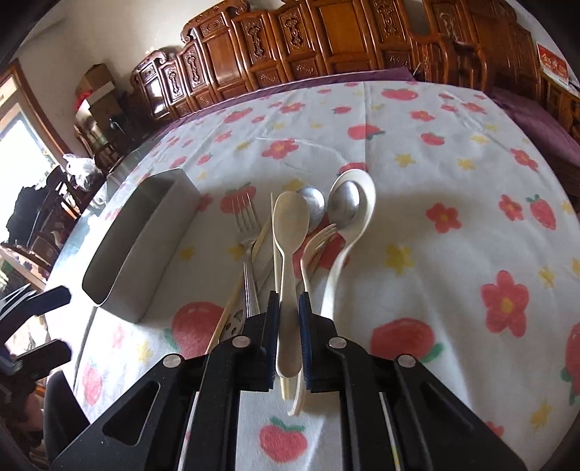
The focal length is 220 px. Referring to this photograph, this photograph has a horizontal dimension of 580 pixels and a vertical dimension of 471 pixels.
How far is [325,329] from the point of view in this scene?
90 millimetres

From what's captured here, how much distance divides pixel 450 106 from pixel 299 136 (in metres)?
0.302

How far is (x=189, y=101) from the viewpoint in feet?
3.983

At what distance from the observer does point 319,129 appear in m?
0.314

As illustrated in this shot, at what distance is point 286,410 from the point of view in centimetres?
12.4

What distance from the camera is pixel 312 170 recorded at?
0.846 ft

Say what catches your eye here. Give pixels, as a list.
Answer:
- cream spoon [288,254]

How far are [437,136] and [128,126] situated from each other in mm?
2100

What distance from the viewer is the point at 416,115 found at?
0.274 metres

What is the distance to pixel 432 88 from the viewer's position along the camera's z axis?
329 millimetres

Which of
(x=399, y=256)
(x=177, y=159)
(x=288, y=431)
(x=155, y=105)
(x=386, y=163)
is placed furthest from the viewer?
(x=155, y=105)

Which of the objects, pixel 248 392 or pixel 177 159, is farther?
pixel 177 159

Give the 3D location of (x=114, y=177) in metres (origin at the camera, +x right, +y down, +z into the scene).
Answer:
(-0.710, -0.275, 0.677)

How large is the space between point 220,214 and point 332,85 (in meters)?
0.445

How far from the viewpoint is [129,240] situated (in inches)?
11.42

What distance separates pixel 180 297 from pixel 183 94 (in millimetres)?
1608

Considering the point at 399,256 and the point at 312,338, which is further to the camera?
the point at 399,256

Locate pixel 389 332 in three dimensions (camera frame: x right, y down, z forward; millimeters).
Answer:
(70, 61, 135)
